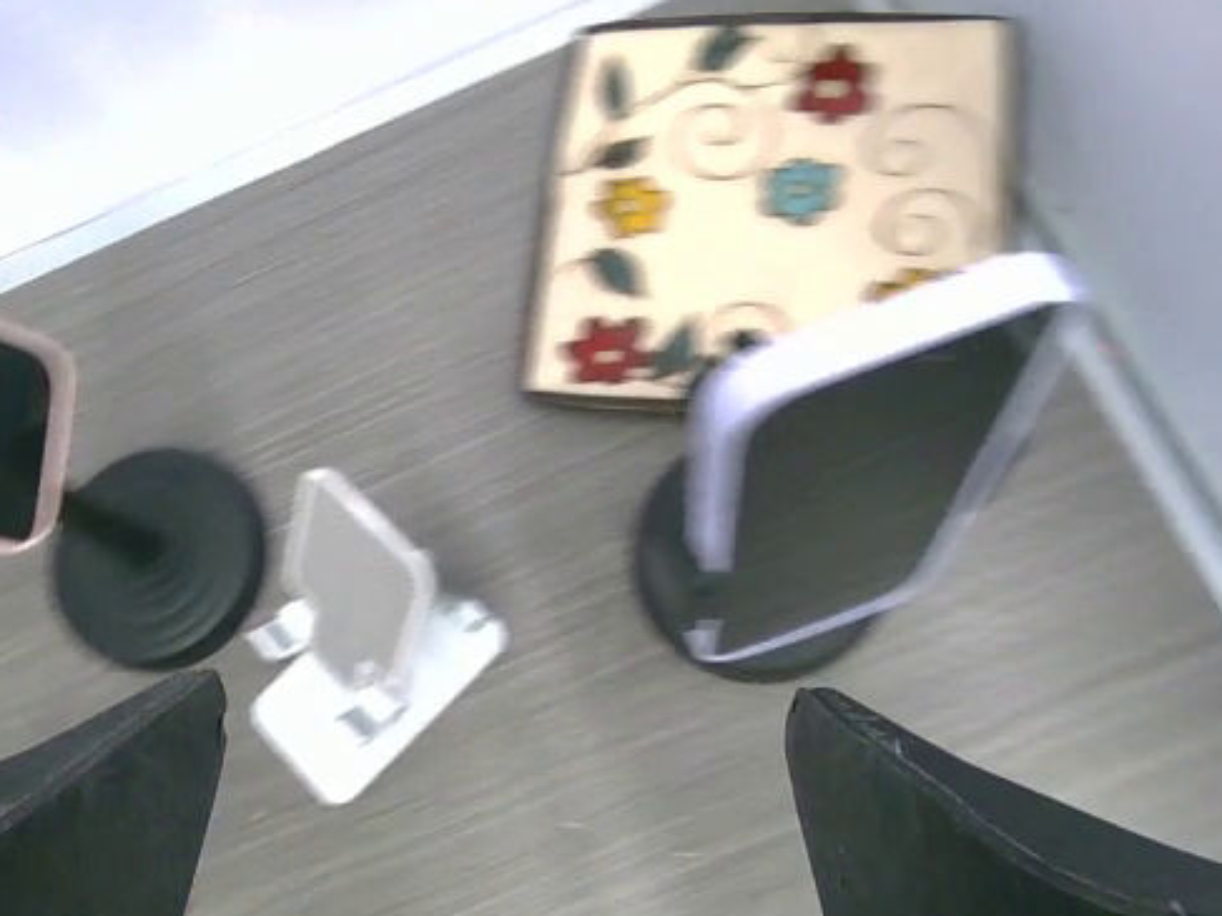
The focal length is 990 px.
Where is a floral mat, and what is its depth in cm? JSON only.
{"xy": [779, 204], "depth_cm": 45.9}
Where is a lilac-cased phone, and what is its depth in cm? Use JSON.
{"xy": [866, 455], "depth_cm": 21.3}
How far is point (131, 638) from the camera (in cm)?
45.7
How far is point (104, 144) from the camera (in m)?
0.54
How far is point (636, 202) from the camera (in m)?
0.47
